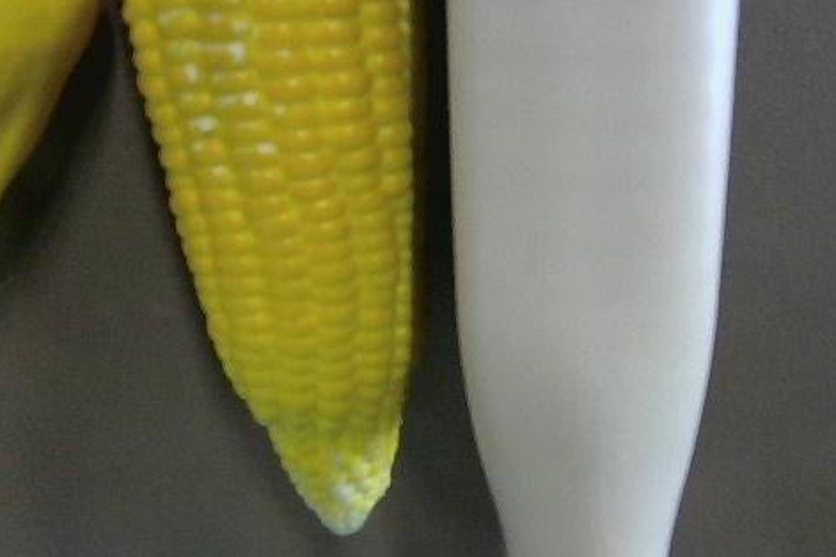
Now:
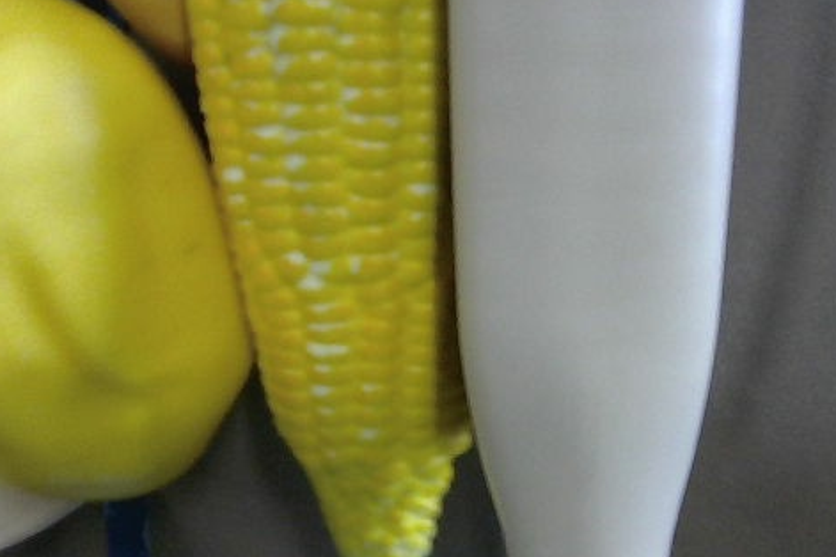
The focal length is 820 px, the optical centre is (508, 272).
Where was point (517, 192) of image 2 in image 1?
moved
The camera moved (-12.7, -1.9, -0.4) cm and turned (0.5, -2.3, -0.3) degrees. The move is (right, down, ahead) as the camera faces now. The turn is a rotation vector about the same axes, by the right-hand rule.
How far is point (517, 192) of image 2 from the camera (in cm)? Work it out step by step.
In image 1: it moved, so can't triangulate
Depth by eye ≈ 10.8 cm
